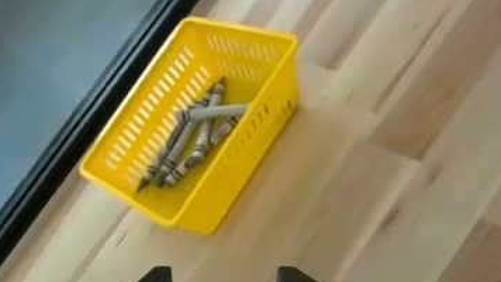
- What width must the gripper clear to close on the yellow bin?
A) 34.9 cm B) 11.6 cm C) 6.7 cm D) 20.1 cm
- B
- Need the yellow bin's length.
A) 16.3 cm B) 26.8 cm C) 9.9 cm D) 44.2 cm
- A
